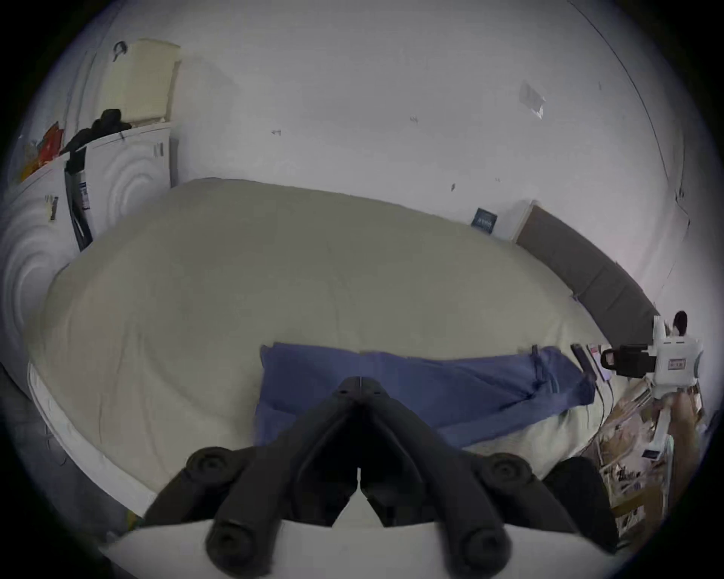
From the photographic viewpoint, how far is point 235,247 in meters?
0.425

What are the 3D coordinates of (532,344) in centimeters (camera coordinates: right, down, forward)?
(41.5, 13.2, 40.3)

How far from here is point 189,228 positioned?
443mm

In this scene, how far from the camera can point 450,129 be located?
83.1 centimetres

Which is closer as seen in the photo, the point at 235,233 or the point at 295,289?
the point at 295,289

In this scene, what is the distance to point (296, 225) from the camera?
0.575 meters

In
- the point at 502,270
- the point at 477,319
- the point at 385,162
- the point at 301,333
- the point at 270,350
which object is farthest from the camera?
the point at 385,162

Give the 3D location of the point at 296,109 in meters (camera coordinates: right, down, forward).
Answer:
(-0.311, -0.850, 0.737)

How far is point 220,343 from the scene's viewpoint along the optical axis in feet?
0.814

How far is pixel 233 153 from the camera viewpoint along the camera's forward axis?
82.3 centimetres

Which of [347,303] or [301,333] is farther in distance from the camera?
[347,303]

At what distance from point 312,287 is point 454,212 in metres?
1.093

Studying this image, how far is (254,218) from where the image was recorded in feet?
1.852

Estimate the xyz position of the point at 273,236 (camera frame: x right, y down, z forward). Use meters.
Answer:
(-0.224, -0.137, 0.501)

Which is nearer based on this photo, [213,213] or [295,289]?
[295,289]

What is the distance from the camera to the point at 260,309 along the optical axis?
0.316 meters

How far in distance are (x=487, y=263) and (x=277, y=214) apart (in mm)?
758

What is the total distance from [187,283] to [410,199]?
1084 millimetres

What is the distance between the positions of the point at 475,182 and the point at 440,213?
0.290 meters

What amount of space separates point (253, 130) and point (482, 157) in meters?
1.220

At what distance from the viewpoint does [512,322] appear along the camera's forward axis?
0.457 meters

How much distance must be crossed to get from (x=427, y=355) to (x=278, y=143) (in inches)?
43.18

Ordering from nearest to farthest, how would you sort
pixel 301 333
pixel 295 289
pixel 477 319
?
pixel 301 333 → pixel 295 289 → pixel 477 319
